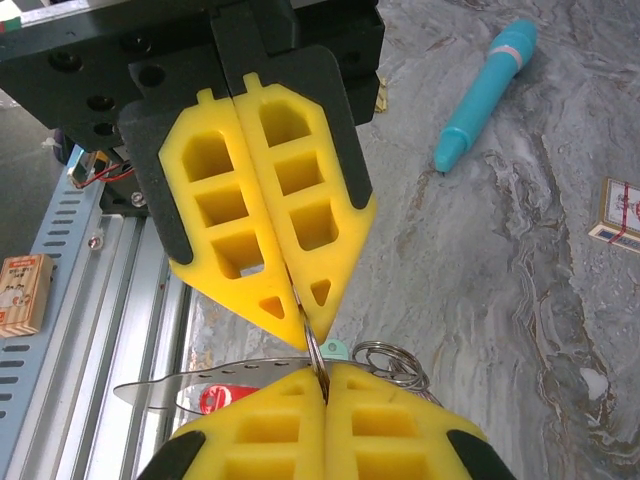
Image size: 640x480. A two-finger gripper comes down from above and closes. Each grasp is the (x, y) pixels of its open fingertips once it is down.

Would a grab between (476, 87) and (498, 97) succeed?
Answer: No

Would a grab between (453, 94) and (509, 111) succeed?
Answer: Yes

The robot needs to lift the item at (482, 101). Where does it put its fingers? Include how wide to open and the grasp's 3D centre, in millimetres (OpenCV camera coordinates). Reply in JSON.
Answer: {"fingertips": [[458, 92], [505, 112]], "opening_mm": 54, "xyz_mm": [172, -148, 417]}

